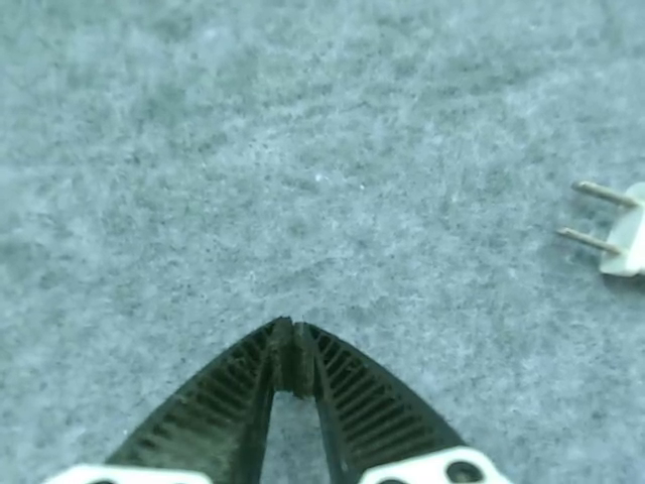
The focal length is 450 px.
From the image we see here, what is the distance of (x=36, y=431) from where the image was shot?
0.436 ft

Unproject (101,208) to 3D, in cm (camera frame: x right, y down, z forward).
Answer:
(-6.6, -1.0, 13.0)

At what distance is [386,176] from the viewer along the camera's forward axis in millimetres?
124

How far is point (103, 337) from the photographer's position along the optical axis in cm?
13.1

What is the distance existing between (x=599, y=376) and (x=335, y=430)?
3.17 inches

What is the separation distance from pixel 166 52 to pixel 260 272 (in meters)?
0.067

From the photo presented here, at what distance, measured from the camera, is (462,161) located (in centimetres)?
12.3

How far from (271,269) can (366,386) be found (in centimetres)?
4.6

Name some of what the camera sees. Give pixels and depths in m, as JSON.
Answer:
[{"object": "white two-prong plug", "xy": [623, 238], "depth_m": 0.115}]

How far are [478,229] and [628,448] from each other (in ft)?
0.236

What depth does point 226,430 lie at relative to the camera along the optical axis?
84 mm

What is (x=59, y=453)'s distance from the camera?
13.2 centimetres

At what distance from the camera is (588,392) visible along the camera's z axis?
0.404 feet

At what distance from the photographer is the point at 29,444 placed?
0.436 feet

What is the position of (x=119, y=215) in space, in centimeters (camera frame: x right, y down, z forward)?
(-6.1, -0.8, 13.0)
